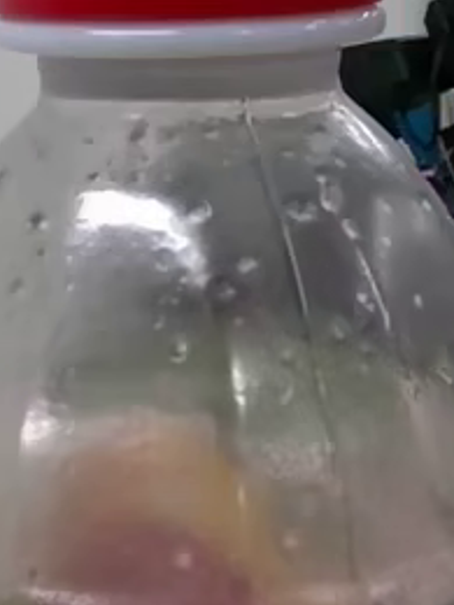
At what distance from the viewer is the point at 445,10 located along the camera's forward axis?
0.670m

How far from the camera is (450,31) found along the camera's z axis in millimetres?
668

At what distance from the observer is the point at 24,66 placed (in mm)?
1733

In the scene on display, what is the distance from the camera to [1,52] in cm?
168.7
